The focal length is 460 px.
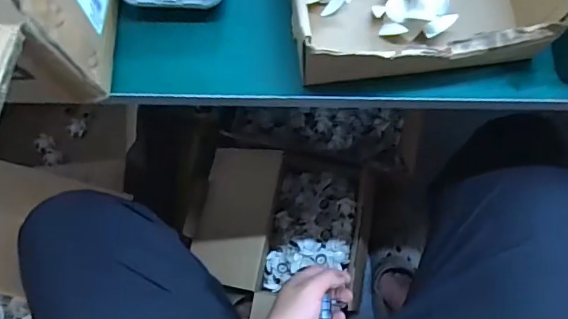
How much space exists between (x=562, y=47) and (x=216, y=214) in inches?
26.86

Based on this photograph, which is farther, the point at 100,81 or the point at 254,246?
the point at 254,246

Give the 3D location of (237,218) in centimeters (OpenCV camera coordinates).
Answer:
(-8.5, 11.1, 87.3)

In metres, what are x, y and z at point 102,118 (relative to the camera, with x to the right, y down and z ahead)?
(-0.439, -0.099, 1.172)

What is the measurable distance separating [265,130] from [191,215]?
0.775 ft

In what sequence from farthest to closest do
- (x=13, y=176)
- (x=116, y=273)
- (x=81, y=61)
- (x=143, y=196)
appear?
(x=143, y=196)
(x=13, y=176)
(x=116, y=273)
(x=81, y=61)

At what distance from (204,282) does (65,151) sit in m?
0.733

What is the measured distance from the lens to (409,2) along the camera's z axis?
0.371 m

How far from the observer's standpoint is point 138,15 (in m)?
0.398

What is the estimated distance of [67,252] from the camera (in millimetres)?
517

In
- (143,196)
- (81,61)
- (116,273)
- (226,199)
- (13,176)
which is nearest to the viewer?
(81,61)

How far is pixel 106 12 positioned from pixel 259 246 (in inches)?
23.16

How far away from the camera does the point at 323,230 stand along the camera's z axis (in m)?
0.927

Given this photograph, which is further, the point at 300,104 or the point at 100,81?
the point at 300,104

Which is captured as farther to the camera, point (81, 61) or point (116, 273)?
point (116, 273)

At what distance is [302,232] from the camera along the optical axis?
0.933m

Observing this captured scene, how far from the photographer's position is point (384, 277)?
944 millimetres

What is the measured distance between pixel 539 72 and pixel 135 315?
45.5cm

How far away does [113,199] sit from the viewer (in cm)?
58.8

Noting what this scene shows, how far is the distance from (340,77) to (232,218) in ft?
1.790

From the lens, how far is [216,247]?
894 millimetres

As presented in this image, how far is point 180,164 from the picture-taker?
107.0 centimetres

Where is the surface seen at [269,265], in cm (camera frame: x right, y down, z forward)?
(-2.8, 21.7, 95.2)
